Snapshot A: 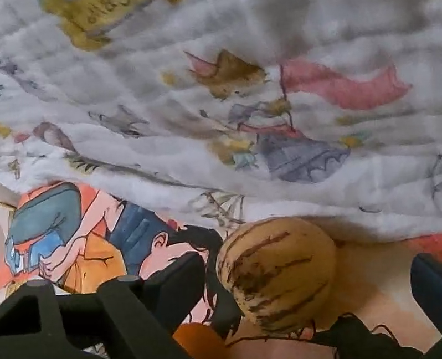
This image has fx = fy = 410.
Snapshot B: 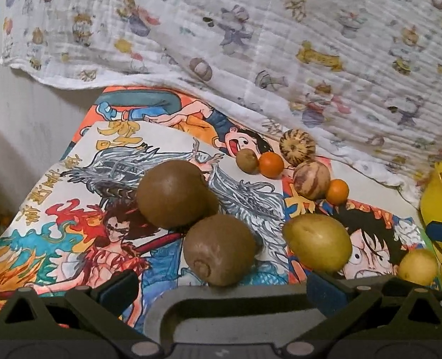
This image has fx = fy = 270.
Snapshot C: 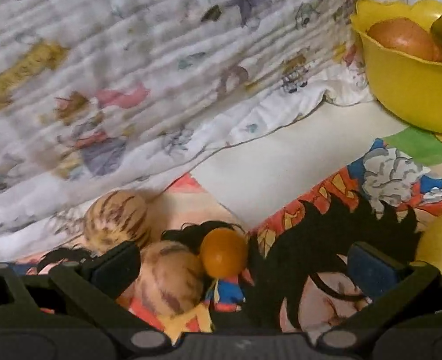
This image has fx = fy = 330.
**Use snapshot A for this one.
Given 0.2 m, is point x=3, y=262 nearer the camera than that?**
No

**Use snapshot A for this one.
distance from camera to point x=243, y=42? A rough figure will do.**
Point x=243, y=42 sits 0.13 m from the camera.

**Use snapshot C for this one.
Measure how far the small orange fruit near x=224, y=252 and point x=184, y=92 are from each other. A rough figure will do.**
From the small orange fruit near x=224, y=252 to point x=184, y=92 it is 0.14 m.

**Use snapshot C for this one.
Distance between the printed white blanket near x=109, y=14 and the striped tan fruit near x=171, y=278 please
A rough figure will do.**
From the printed white blanket near x=109, y=14 to the striped tan fruit near x=171, y=278 it is 0.18 m.

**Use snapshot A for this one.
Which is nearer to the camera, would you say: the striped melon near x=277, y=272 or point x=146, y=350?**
Between the striped melon near x=277, y=272 and point x=146, y=350, the one that comes first in depth is point x=146, y=350.

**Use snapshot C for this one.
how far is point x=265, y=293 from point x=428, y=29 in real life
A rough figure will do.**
The 3D distance between point x=428, y=29 and point x=265, y=293 comes to 0.38 m.

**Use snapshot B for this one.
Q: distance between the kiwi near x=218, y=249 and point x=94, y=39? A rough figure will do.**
In the real scene, the kiwi near x=218, y=249 and point x=94, y=39 are separated by 0.37 m, point to point.

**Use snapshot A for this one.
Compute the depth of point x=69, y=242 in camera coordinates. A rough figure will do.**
Point x=69, y=242 lies at roughly 0.30 m from the camera.

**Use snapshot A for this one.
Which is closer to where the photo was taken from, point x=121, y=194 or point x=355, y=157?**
Between point x=121, y=194 and point x=355, y=157, the one closer to the camera is point x=355, y=157.

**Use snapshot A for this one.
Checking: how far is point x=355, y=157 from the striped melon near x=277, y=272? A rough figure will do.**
distance from point x=355, y=157 to the striped melon near x=277, y=272 is roughly 0.06 m

